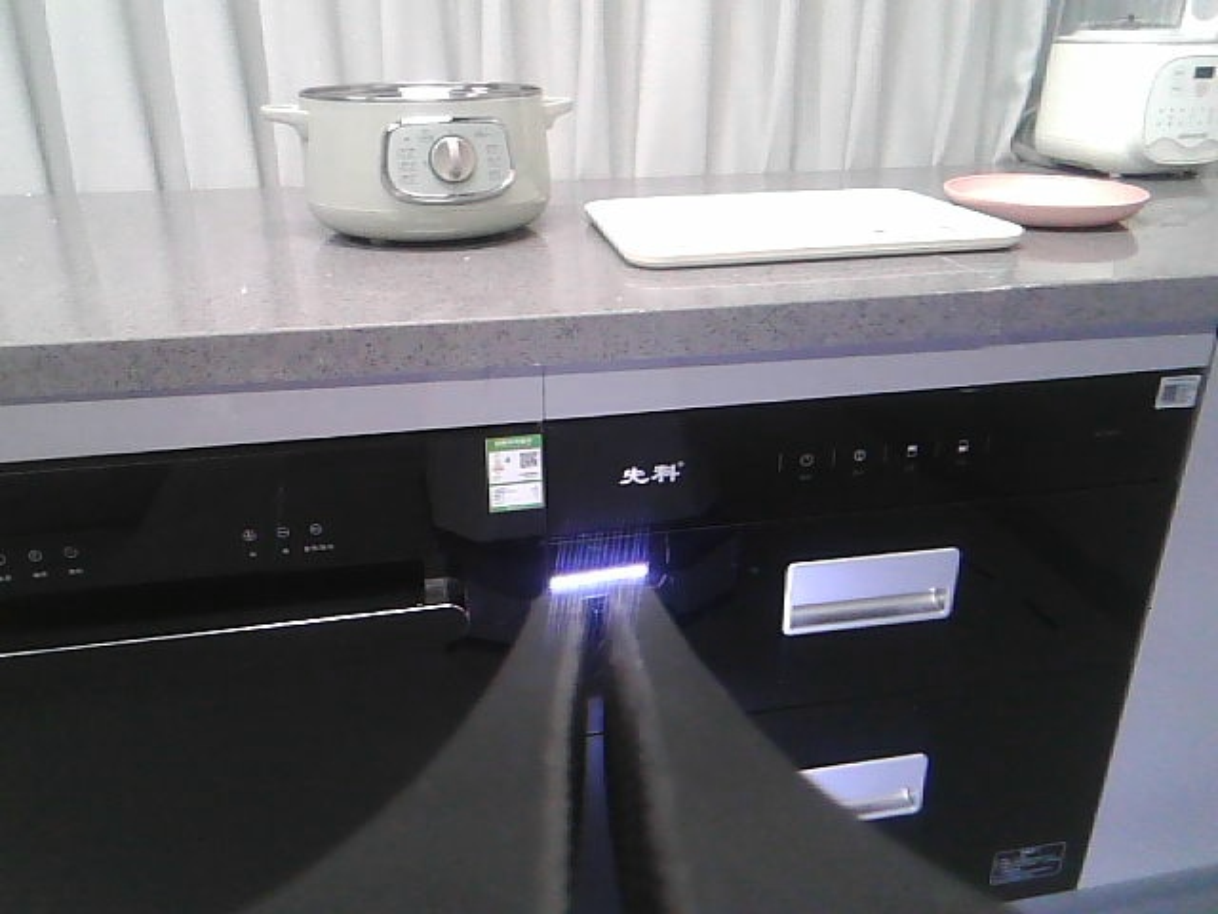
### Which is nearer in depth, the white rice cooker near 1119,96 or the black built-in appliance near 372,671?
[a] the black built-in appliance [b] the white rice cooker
a

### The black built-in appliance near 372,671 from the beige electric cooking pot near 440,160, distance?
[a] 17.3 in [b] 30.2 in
a

